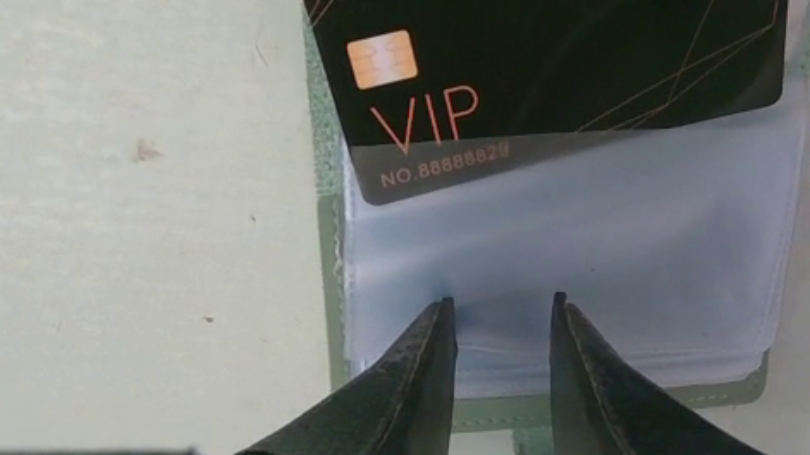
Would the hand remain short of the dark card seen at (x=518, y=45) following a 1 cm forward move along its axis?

Yes.

